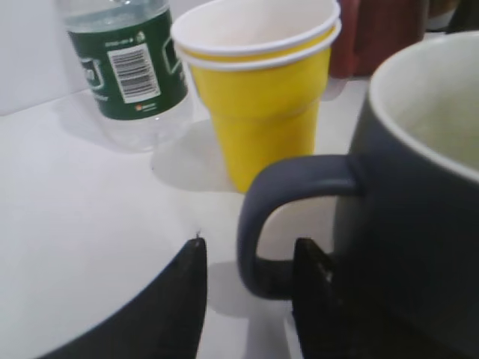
(1) TCP to the gray cup at (408,225), side/vertical/depth components? Measure in inches.
Solution: 1.4in right, 1.3in up and 0.9in back.
